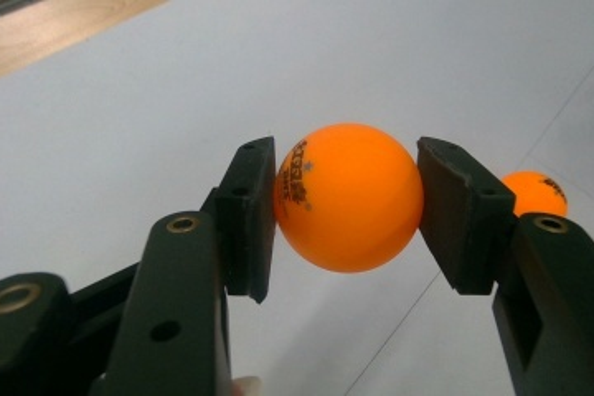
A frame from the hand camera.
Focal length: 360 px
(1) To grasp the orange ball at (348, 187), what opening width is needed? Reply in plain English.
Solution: Just about 4.0 cm.
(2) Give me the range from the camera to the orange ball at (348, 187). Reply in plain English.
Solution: Roughly 8.9 cm.
